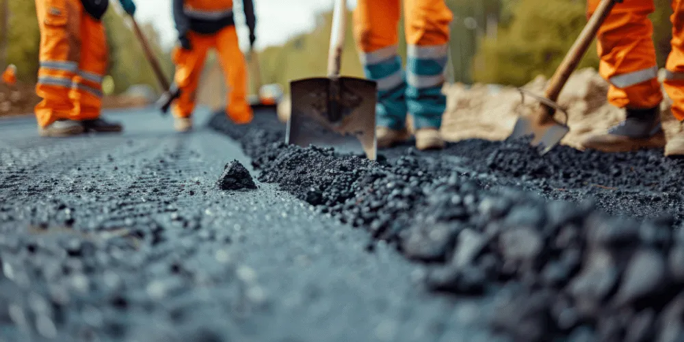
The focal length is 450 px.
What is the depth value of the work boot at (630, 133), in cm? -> Estimated at 168.1 cm.
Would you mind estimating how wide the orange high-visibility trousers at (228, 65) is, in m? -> roughly 0.504 m
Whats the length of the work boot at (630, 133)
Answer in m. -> 0.302 m or so.
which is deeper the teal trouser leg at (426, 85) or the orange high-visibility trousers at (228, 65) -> The orange high-visibility trousers is the more distant one.
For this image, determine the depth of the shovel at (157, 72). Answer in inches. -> Approximately 122.0 in.
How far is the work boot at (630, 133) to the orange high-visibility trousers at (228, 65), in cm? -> Roughly 251.5 cm in a straight line.
